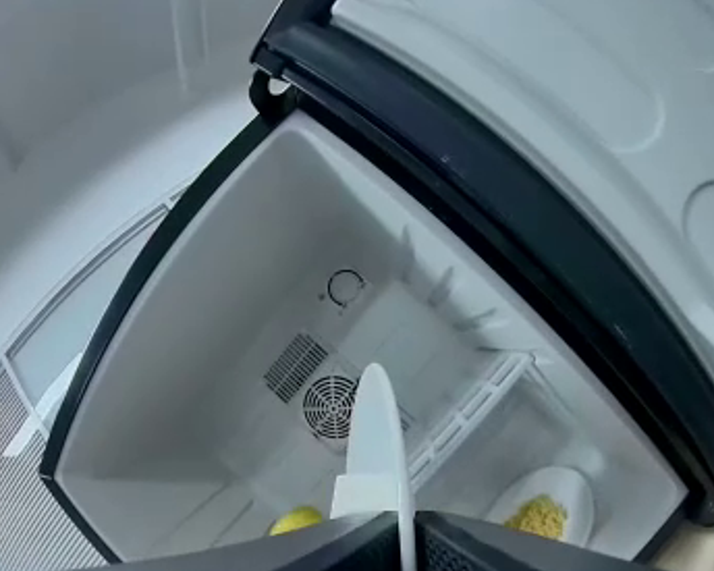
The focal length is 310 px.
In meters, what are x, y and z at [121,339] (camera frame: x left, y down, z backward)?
(0.174, 0.031, -0.207)

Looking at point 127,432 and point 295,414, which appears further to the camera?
point 295,414

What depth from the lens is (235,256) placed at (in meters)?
0.265

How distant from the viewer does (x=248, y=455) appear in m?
0.378

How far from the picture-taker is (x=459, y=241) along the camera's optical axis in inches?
7.26

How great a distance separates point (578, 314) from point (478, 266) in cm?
6.5

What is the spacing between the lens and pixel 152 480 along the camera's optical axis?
0.915 ft

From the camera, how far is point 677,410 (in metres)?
0.104

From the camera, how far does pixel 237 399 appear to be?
1.287ft

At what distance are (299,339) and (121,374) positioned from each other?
212 millimetres

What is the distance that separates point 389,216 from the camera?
0.219 meters

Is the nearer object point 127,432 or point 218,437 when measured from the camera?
point 127,432

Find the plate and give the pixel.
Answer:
[380, 464]

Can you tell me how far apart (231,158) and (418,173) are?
13.3 cm

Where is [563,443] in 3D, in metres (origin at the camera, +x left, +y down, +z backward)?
(-0.239, 0.175, -0.282)

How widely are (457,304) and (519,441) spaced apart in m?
0.220

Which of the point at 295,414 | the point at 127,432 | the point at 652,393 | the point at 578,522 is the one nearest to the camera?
the point at 652,393

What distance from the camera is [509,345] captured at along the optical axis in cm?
23.0
